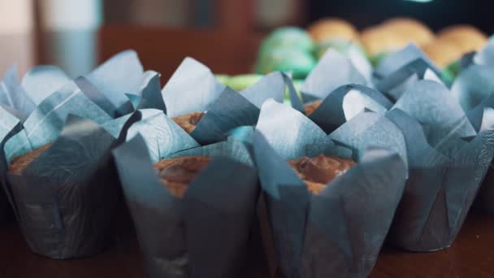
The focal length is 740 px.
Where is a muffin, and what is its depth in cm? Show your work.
Pixel: (319, 170)
Opposite edges: (296, 173), (354, 164)
Apparent span = sqrt((354 - 296)^2 + (173 - 164)^2) = 59 px
True span ≈ 3.2 cm
Distance from the camera = focal length * true span / apparent span = 740 * 3.2 / 59 = 40.1 cm
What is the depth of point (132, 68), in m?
0.49
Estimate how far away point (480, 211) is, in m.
0.46
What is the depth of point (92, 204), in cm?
41.4
